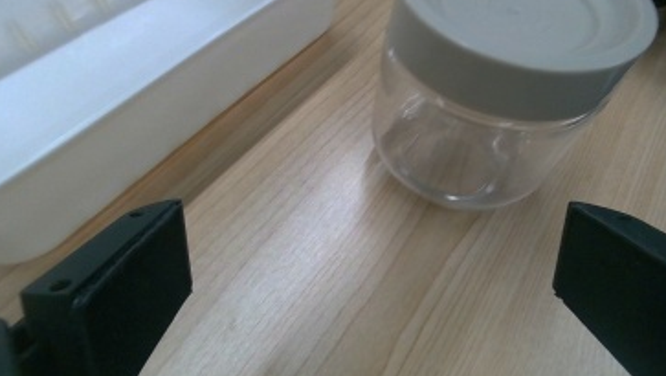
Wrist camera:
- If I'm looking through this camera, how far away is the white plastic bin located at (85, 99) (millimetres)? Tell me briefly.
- Roughly 212 millimetres from the viewpoint.
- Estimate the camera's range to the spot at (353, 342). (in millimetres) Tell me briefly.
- Its depth is about 148 millimetres.
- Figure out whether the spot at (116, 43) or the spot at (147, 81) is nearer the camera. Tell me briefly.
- The spot at (147, 81) is in front.
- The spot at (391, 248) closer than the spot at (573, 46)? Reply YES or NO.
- NO
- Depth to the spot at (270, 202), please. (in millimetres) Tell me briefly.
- Somewhere near 181 millimetres.
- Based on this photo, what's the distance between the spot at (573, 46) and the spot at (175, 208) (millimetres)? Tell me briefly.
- Straight line: 120 millimetres.
